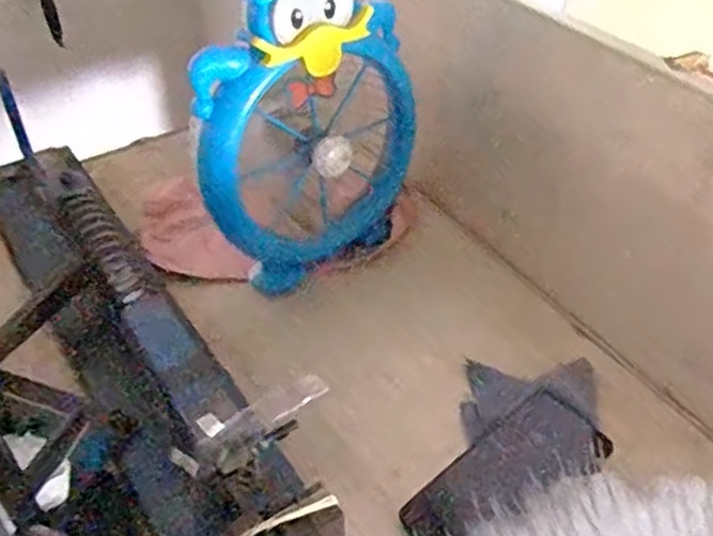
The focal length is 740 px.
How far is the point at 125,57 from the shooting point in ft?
4.53

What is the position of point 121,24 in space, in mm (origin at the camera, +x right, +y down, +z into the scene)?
(-421, -438, 1316)

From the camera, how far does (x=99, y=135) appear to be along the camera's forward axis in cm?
148.4

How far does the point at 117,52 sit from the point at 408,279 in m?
0.89

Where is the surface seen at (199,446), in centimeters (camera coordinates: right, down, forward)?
(-8.8, 10.0, 42.0)

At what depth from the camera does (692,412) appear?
2.034 feet

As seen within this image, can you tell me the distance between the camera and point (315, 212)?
749 mm

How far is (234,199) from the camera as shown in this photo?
67.7 cm

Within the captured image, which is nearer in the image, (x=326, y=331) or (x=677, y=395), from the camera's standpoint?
(x=677, y=395)

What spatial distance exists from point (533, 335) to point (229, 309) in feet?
0.97

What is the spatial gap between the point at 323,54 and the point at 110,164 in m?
0.41

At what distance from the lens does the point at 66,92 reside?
53.99 inches

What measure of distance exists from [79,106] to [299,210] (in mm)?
861

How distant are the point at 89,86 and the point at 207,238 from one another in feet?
2.26

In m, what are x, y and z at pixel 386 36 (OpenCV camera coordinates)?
(0.029, -0.224, 0.705)

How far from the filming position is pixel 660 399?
639 millimetres

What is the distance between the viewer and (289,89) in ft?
2.22

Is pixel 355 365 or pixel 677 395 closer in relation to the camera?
pixel 677 395

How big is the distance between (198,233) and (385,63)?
309 millimetres

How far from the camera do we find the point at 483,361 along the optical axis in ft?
2.22
